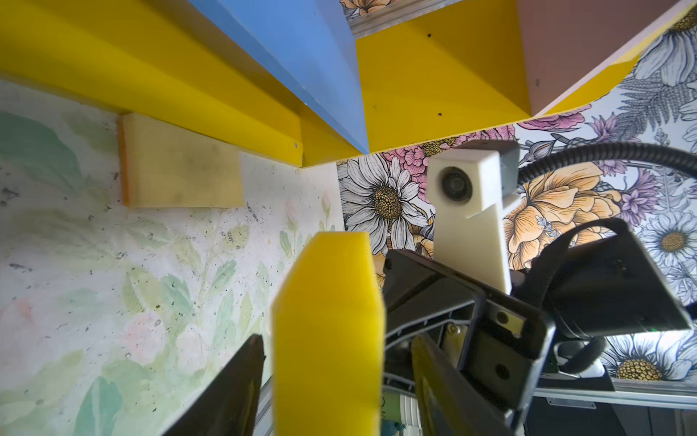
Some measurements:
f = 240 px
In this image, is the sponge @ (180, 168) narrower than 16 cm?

Yes

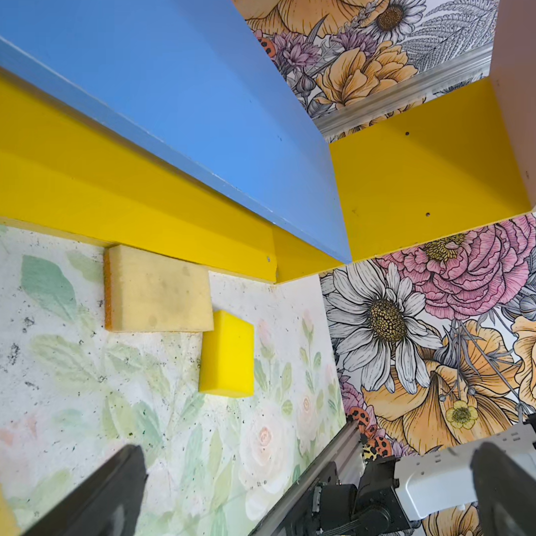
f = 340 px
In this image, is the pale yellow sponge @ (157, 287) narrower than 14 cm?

Yes

